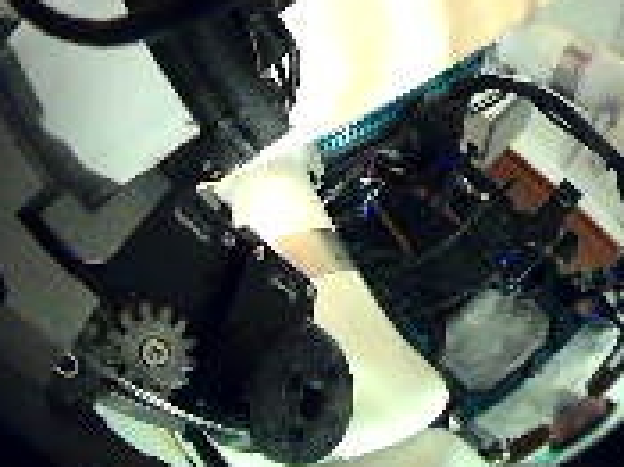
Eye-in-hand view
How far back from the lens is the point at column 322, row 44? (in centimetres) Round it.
Depth: 17 centimetres.
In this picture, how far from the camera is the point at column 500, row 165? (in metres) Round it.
It's about 1.40 metres away.
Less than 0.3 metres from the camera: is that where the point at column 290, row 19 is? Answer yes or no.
yes
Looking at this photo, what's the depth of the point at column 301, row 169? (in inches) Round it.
The camera is 12 inches from the point at column 301, row 169.
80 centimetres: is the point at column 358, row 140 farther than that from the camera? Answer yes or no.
no
